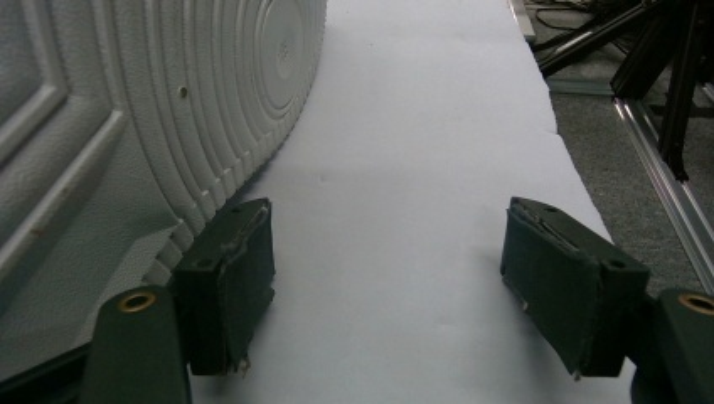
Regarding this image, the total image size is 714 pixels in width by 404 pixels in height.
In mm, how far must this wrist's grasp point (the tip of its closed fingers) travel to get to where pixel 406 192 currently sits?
24

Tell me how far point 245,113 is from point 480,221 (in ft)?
0.276

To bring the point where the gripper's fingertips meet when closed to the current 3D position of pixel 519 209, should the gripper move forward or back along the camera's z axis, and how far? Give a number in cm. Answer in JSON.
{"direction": "back", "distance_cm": 2.3}

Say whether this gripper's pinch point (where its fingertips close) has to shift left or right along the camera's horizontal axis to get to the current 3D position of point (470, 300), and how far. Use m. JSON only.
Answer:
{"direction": "right", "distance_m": 0.025}

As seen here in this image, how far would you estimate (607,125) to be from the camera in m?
1.085

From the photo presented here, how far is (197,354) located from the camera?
0.223ft

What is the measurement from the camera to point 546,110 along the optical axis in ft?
0.507

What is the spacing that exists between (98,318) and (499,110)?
0.154m

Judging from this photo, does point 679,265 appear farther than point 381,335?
Yes

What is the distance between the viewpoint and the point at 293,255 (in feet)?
0.384

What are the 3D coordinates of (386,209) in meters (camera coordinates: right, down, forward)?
(0.011, 0.002, 0.127)

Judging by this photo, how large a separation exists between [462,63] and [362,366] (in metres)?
0.146

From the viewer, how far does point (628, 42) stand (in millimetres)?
1207

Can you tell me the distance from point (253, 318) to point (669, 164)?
1251 millimetres

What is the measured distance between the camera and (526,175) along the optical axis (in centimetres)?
13.4

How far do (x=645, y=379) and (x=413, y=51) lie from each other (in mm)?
163

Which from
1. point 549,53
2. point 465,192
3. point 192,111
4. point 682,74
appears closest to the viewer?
point 192,111

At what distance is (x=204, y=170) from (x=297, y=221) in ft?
0.120

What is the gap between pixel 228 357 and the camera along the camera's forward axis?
69mm

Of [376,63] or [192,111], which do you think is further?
[376,63]

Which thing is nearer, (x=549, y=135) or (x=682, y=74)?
(x=549, y=135)

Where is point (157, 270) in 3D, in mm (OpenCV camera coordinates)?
(-47, 16, 87)

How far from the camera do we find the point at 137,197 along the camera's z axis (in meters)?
0.079

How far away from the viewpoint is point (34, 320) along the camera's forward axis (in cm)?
6.3

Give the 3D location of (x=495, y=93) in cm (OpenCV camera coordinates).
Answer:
(6.3, -4.9, 16.3)

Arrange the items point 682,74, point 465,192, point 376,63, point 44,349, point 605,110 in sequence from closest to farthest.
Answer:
point 44,349 → point 465,192 → point 376,63 → point 682,74 → point 605,110

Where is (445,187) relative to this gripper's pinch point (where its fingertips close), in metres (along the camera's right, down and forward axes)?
(0.024, -0.014, 0.020)
